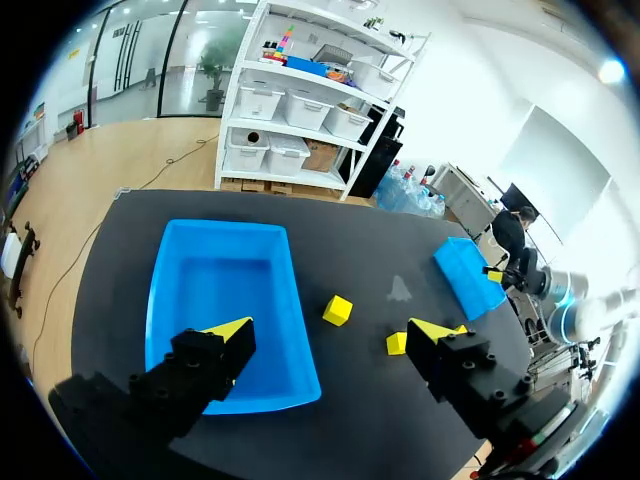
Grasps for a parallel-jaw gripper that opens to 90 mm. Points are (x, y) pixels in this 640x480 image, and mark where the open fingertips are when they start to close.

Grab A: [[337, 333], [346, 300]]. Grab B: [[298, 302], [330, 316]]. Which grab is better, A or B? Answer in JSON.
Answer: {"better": "A", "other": "finger_hits_object"}

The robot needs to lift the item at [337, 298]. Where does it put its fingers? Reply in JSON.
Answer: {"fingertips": [[319, 305], [349, 320]]}

